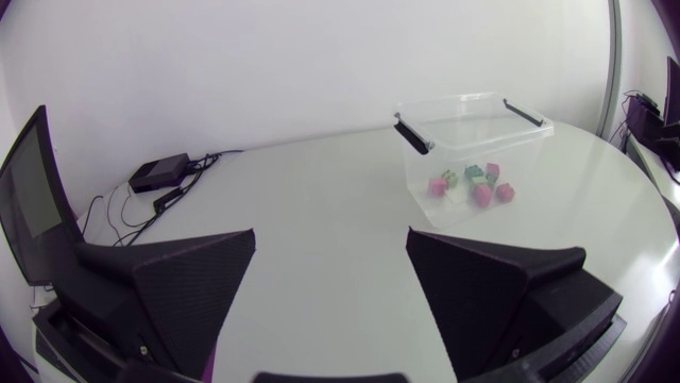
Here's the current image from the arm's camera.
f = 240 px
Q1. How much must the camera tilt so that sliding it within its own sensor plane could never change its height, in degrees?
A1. 51

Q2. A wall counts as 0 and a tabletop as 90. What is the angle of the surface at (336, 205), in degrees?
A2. 90

